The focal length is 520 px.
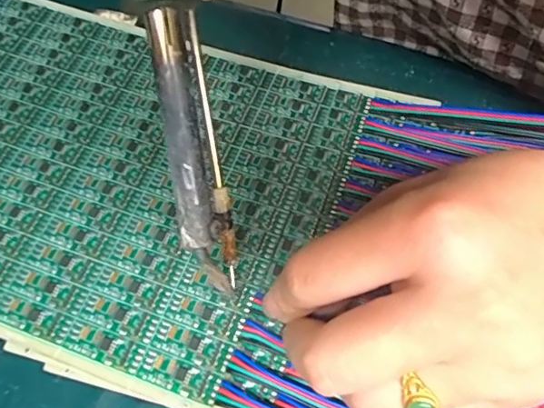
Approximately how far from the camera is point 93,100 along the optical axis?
0.26 meters

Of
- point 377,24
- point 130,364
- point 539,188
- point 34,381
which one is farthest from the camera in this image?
point 377,24

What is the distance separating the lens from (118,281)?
0.723 ft

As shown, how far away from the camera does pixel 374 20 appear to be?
0.30m

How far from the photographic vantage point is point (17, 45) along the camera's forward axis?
277mm

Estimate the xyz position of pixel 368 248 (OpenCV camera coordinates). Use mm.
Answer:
(27, 12, 147)

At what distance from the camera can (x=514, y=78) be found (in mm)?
255

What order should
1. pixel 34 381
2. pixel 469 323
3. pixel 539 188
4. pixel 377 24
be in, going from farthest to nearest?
1. pixel 377 24
2. pixel 34 381
3. pixel 539 188
4. pixel 469 323

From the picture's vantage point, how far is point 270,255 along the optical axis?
22.3cm

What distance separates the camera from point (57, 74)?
0.27m

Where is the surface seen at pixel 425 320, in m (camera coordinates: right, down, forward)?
(0.040, 0.030, 0.137)

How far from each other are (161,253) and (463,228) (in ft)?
0.43

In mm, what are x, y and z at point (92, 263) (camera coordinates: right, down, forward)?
(-76, 25, 224)

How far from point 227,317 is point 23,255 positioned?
93 mm

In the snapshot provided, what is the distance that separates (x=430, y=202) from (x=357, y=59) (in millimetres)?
176

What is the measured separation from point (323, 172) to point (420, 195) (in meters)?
0.10

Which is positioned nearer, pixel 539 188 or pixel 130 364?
pixel 539 188

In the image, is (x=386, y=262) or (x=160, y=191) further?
(x=160, y=191)

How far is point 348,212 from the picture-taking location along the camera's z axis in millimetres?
233

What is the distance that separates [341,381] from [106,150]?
0.519 feet

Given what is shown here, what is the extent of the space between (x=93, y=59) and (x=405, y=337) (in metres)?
0.22

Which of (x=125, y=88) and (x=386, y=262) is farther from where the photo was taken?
(x=125, y=88)

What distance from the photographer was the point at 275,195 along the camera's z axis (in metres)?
0.23
